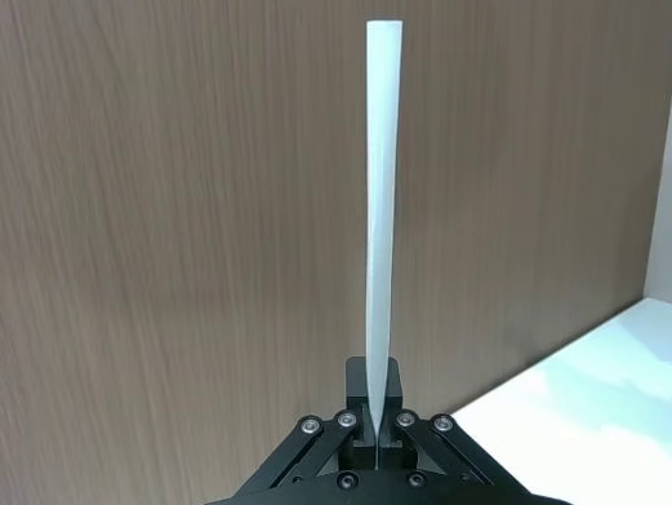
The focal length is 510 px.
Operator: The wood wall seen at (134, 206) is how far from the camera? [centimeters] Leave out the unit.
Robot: 25.5
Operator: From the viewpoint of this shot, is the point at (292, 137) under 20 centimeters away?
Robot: no
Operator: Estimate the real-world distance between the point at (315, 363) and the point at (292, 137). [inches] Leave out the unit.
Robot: 6.0
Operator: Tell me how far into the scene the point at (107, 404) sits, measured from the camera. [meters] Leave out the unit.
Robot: 0.268
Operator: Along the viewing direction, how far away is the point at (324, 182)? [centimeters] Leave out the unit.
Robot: 32.3
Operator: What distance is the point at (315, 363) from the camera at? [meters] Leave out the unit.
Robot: 0.351
